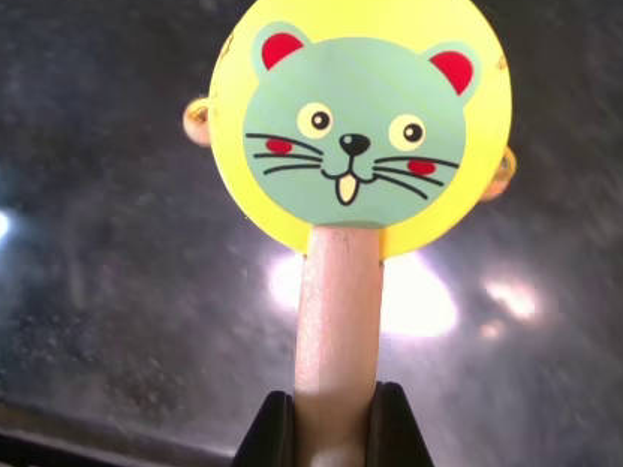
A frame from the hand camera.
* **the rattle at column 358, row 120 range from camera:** 80 mm.
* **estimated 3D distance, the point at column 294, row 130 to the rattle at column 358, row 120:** 11 mm.
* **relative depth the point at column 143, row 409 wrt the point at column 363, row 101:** 202 mm.
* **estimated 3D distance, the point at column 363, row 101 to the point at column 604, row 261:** 201 mm.
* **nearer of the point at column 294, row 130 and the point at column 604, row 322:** The point at column 294, row 130.
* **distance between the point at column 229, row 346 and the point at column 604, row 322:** 187 mm.
